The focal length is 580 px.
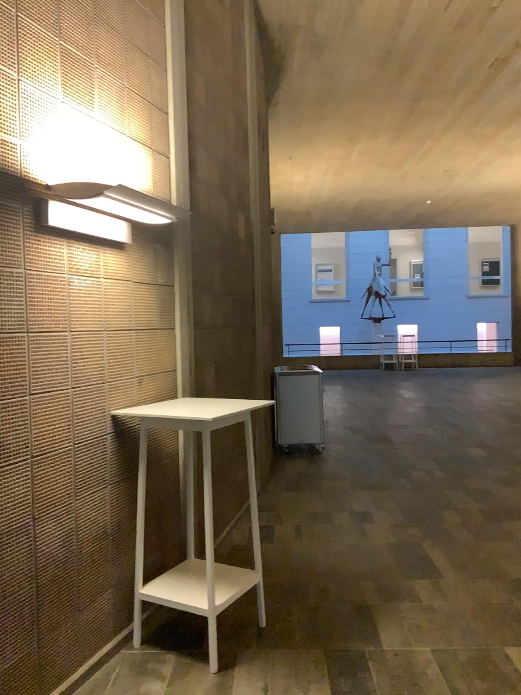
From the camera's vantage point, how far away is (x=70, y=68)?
102 inches

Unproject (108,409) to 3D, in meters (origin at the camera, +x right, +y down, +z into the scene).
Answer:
(-0.74, 0.34, 2.82)

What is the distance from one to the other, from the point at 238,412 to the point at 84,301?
3.01ft

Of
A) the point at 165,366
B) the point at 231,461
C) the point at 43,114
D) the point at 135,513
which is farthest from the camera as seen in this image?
the point at 231,461

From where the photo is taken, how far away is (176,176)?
136 inches

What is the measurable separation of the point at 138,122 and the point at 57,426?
5.50ft

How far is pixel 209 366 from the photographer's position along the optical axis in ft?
13.8

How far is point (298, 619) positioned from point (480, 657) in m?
0.90

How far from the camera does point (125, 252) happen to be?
9.75ft

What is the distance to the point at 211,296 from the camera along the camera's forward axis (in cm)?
428

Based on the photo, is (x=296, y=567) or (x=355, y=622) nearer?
(x=355, y=622)

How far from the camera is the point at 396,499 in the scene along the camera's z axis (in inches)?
197

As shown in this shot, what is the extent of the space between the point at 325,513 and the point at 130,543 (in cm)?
213

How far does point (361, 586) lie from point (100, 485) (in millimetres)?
1684

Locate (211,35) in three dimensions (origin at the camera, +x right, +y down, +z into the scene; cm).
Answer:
(-35, -225, 427)

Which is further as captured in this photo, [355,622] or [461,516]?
[461,516]

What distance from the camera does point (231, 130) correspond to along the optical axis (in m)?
4.71

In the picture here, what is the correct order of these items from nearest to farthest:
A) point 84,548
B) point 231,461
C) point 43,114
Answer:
point 43,114 → point 84,548 → point 231,461

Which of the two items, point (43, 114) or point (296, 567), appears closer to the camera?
point (43, 114)

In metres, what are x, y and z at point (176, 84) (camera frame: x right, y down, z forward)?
(-0.50, -1.54, 3.49)

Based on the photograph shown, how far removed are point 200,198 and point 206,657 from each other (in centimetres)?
289

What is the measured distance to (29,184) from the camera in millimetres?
2256

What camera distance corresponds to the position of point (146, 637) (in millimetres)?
2895
